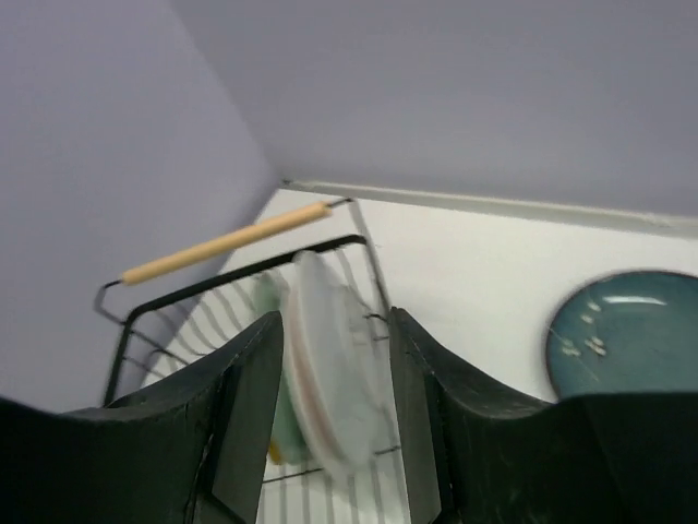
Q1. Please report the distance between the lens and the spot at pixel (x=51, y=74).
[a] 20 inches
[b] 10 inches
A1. a

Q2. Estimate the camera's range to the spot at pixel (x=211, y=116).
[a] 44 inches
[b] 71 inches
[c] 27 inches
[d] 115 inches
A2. c

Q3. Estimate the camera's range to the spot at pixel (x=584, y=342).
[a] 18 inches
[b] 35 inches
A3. a

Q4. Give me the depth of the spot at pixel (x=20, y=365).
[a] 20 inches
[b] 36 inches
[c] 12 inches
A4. a

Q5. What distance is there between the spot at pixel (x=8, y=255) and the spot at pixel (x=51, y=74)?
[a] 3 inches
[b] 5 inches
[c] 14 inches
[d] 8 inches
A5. d

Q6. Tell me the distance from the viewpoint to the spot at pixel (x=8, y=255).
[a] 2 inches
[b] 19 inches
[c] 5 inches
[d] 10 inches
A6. b

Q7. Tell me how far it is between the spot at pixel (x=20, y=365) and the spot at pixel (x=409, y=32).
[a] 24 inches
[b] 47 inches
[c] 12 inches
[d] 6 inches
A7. a

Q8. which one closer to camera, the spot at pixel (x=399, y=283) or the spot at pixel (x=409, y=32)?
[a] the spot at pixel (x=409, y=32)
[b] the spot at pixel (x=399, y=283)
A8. a

